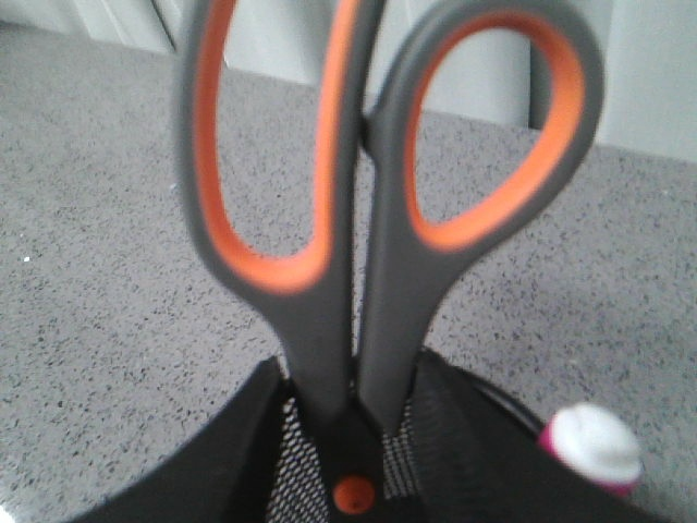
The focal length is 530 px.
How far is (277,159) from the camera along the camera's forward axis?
1.196 ft

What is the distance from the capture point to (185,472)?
0.239 ft

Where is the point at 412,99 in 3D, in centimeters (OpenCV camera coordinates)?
(1.0, -2.4, 8.7)

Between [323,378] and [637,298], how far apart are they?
18.3 centimetres

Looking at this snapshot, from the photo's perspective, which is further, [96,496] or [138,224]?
[138,224]

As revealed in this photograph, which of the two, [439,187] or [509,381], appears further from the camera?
[439,187]

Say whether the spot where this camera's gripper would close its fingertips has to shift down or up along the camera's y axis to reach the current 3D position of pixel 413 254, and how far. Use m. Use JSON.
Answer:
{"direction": "up", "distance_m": 0.031}

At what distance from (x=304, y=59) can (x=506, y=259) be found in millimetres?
242

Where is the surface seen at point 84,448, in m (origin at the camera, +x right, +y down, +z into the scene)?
(-0.120, 0.088, 0.240)

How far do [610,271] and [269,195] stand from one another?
0.200 meters

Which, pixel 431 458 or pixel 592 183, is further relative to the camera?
pixel 592 183

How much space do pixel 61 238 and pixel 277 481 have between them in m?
0.327

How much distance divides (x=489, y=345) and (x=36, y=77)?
52.7cm

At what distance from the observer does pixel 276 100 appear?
1.375 ft

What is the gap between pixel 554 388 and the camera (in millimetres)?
217

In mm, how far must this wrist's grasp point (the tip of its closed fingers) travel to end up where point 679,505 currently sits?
138

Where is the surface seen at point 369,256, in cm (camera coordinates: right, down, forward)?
(0.3, 0.1, 9.9)

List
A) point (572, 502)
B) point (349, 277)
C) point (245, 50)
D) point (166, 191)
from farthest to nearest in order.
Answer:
1. point (245, 50)
2. point (166, 191)
3. point (349, 277)
4. point (572, 502)

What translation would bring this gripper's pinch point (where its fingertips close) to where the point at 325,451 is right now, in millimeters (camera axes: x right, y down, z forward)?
(-7, 16, 11)

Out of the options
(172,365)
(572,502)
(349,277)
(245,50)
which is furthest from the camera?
(245,50)

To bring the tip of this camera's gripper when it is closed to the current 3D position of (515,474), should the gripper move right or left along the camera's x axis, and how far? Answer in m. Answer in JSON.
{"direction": "right", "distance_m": 0.020}

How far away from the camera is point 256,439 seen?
0.079 m

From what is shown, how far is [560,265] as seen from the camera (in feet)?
0.846

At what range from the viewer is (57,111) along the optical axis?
47.8cm

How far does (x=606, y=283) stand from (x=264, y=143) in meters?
0.243

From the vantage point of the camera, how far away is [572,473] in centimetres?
6.9

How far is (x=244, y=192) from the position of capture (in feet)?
1.138
